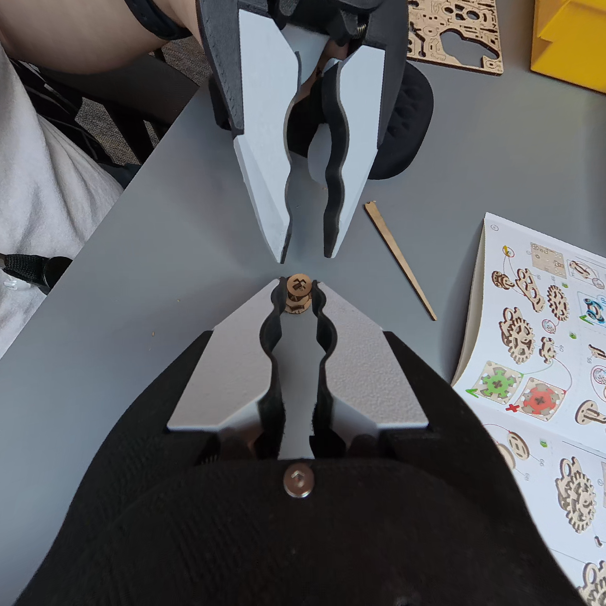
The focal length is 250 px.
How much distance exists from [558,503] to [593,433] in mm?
51

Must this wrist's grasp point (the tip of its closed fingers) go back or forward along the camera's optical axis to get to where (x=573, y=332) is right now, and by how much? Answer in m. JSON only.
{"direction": "forward", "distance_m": 0.022}

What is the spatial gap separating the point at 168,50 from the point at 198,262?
1.593 meters

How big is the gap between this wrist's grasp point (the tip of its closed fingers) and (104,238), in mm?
146

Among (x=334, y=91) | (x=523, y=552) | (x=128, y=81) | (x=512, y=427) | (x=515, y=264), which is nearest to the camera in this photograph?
(x=523, y=552)

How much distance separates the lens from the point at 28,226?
0.169 m

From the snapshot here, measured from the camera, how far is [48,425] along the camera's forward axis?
149 millimetres

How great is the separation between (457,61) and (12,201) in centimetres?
39.3

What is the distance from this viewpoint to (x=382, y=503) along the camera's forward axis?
0.047m

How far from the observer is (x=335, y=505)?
0.047 meters

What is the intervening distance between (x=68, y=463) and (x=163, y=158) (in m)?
0.215

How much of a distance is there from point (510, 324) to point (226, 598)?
205 millimetres

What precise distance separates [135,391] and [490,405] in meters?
0.232

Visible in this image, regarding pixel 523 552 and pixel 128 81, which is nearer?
pixel 523 552

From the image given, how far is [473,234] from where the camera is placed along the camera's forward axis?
0.208 metres

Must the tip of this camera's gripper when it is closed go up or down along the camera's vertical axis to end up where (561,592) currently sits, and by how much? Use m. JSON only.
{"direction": "down", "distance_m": 0.059}

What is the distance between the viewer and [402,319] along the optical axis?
185 millimetres

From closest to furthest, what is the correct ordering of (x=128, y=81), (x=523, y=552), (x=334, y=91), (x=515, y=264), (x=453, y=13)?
(x=523, y=552) → (x=334, y=91) → (x=515, y=264) → (x=453, y=13) → (x=128, y=81)

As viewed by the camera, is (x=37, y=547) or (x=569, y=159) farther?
(x=569, y=159)

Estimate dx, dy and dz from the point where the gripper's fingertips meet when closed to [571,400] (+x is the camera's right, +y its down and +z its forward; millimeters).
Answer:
(176, 77, 12)

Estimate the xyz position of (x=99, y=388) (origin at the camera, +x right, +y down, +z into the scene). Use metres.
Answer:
(-0.125, 0.053, 0.157)

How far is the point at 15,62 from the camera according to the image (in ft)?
1.264

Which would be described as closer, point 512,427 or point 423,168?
point 512,427

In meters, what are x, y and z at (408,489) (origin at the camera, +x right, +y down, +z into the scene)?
(0.020, 0.036, 0.049)

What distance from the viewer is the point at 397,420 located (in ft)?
0.213

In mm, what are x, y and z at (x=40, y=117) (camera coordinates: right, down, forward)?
(-219, -155, 213)

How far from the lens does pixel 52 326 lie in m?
0.163
